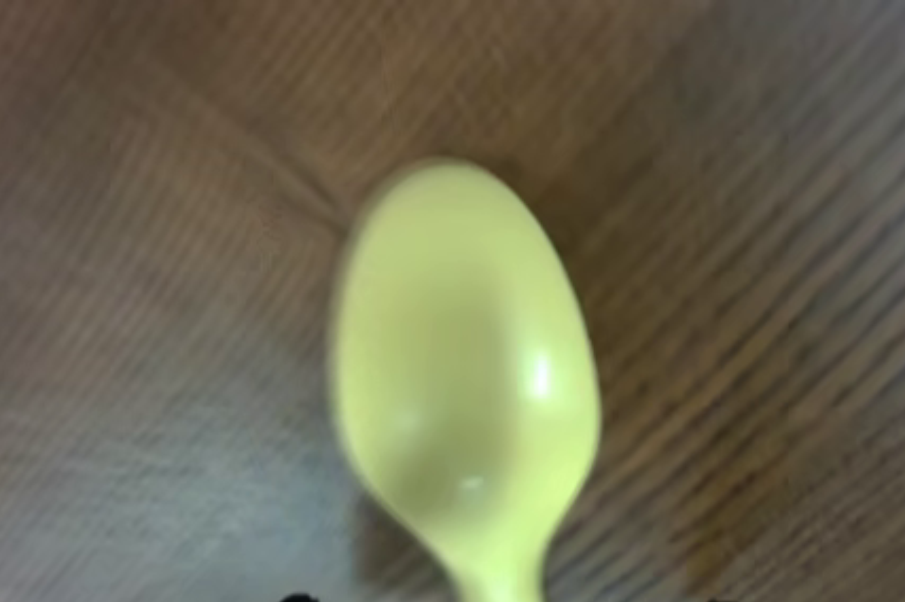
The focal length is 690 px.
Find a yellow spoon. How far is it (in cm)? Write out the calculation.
Location: (467, 410)
Endpoints: (352, 462), (590, 462)
Span in pixels = 590 - 352 = 238 px
Real span ≈ 3.3 cm
Depth = focal length × real span / span in pixels = 690 × 3.3 / 238 = 9.6 cm
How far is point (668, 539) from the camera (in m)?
0.10
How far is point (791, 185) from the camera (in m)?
0.09
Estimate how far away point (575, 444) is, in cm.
9.2
